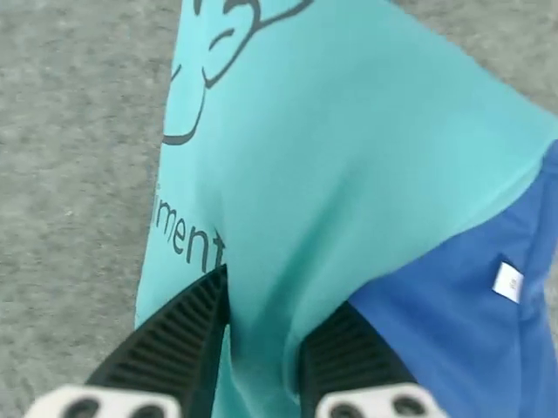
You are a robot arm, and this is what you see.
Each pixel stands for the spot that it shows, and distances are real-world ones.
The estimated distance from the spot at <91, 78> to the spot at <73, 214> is 7.6 centimetres.
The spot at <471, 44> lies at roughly 25.6 centimetres from the camera.
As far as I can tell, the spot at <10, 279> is 21.6 centimetres from the camera.
